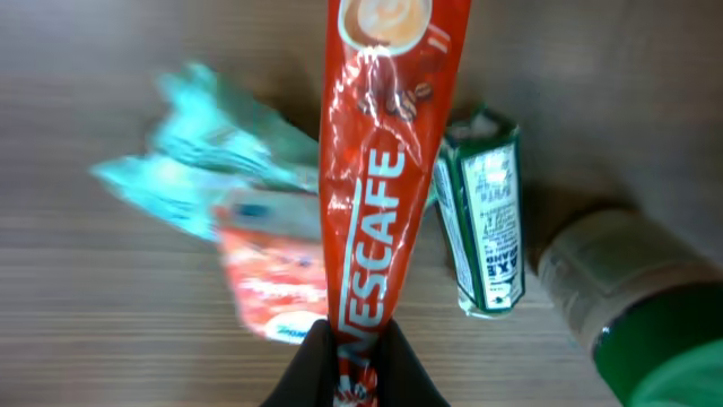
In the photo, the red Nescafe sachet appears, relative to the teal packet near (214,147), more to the right.
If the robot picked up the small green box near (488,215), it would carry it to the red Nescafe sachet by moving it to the left in the frame.
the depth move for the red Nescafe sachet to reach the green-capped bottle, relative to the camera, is farther
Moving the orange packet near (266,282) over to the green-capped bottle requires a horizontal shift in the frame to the right.
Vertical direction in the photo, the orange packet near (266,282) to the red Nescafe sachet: up.
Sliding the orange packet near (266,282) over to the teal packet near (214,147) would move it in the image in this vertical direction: up.
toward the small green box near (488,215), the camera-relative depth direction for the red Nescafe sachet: farther
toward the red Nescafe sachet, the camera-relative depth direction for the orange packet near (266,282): closer
